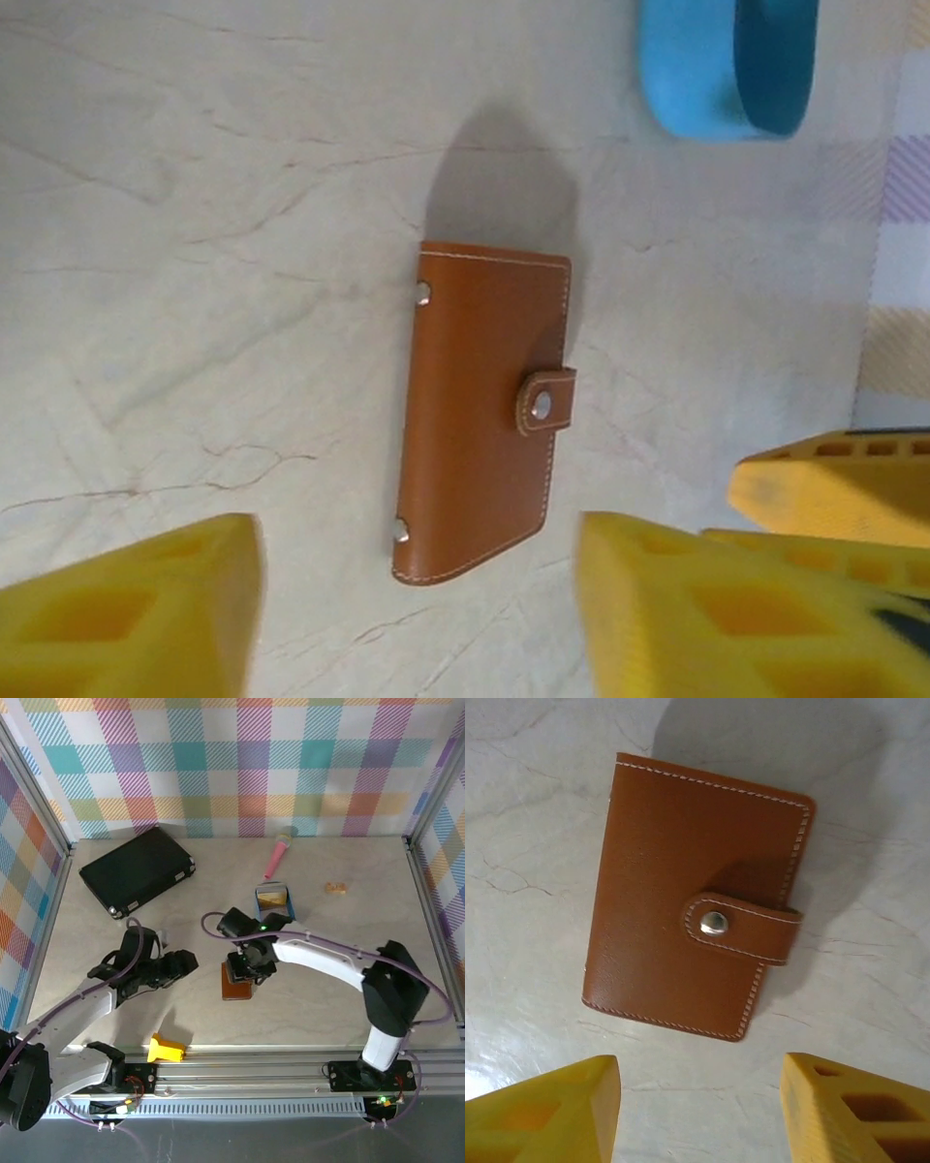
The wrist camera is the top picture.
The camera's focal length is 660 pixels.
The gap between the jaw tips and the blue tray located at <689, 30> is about 0.241 metres.
